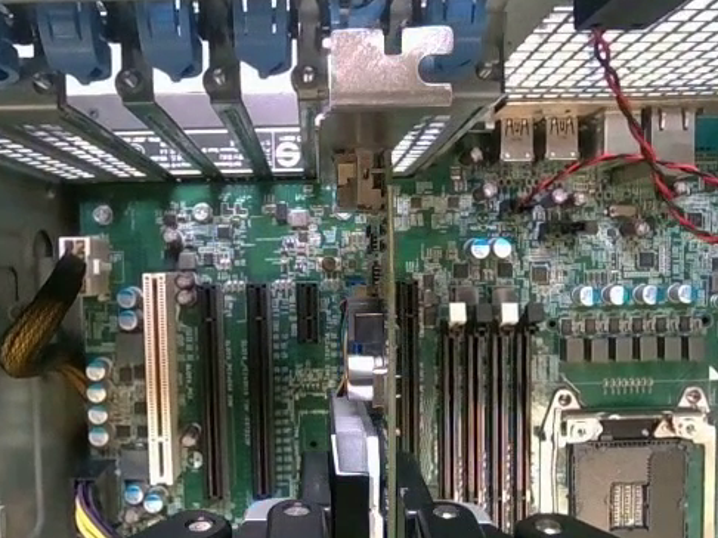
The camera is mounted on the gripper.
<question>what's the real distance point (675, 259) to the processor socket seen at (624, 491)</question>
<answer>approximately 101mm</answer>
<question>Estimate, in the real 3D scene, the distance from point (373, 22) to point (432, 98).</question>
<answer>approximately 24mm</answer>
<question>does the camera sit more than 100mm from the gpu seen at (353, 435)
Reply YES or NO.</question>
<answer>YES</answer>
